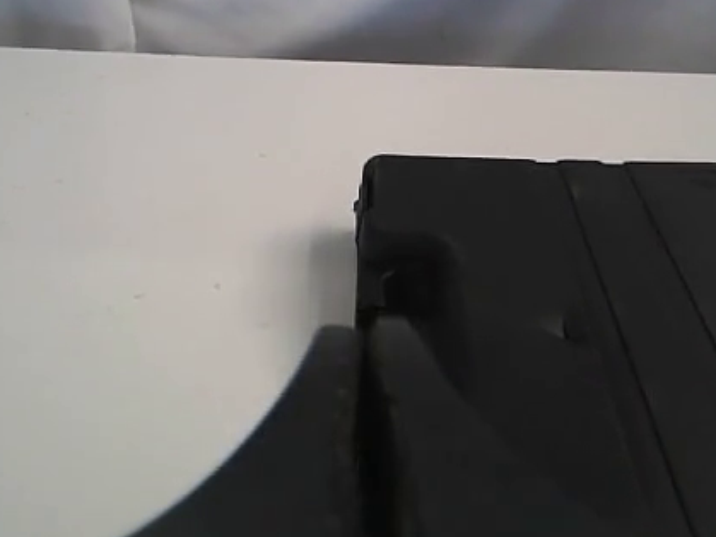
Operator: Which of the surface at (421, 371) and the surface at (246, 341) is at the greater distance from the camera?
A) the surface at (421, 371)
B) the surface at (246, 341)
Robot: B
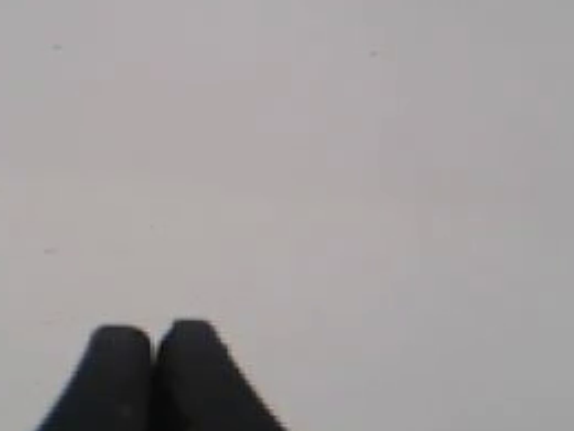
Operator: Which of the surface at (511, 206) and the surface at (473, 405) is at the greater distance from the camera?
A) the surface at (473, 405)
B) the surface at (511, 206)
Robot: B
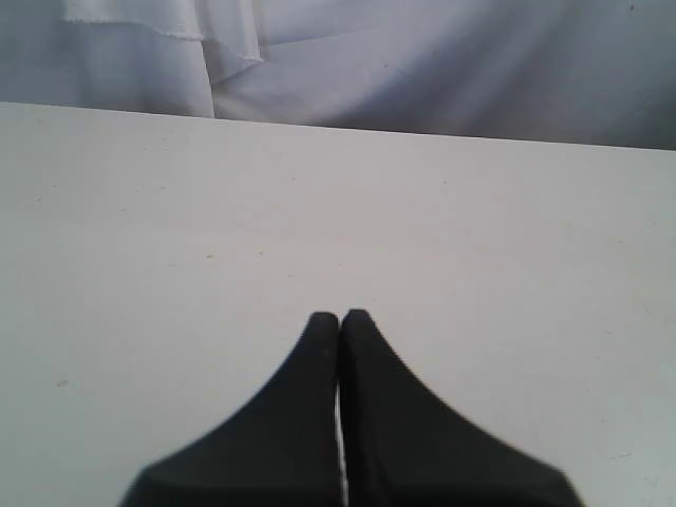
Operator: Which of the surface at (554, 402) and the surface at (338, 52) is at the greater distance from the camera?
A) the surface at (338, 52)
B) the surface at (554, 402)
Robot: A
